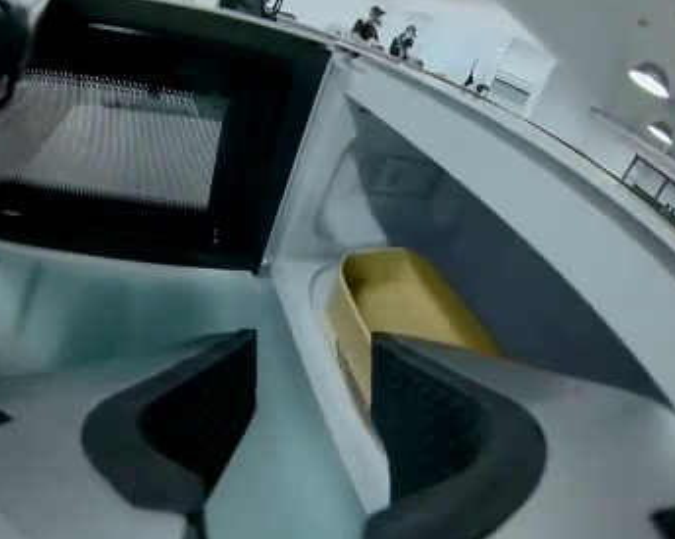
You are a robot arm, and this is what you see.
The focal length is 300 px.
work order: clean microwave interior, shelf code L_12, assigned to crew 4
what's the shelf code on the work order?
the shelf code is L_12.

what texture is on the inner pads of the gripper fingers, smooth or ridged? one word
ridged

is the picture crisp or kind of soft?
kind of soft and blurry

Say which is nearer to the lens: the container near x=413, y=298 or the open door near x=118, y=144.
the open door

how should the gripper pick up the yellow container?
pinch one side wall gently

